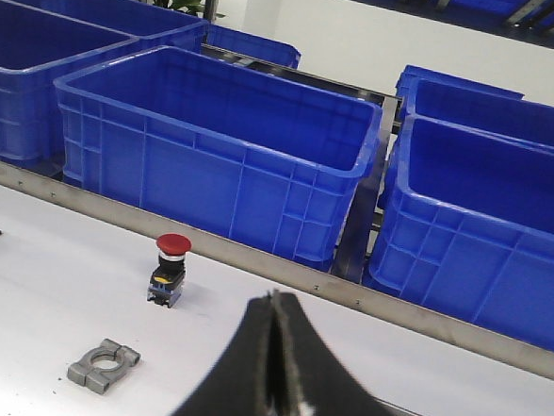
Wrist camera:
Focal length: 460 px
Question: How long would a straight line from point column 65, row 360 to point column 49, row 77 be?
1. 42.8 cm 2. 76.8 cm 3. 137.8 cm 4. 247.4 cm
Answer: 1

Question: Depth-wise, how much farther is point column 199, row 235 than point column 323, row 360?
1. 25.4 cm 2. 56.0 cm 3. 37.7 cm 4. 83.2 cm
Answer: 2

Question: Point column 95, row 340 and point column 49, row 77: which one is nearer to the camera?
1. point column 95, row 340 2. point column 49, row 77
Answer: 1

Question: what is distance of point column 10, row 313 to the camera
1. 46.2 cm 2. 76.7 cm
Answer: 1

Question: What's the z-distance of point column 184, row 29 from the camera?
1. 49.7 cm 2. 104.0 cm 3. 217.8 cm
Answer: 2

Question: Depth of point column 65, row 360 from the viewer?
1. 27.9 cm 2. 42.5 cm
Answer: 2

Question: Let me check the distance from point column 10, row 313 to point column 184, row 29.
1. 163.2 cm 2. 36.3 cm 3. 77.0 cm 4. 345.9 cm
Answer: 3

Question: Can you measure point column 95, row 340 to point column 323, row 360?
1. 43.2 cm 2. 67.5 cm
Answer: 1

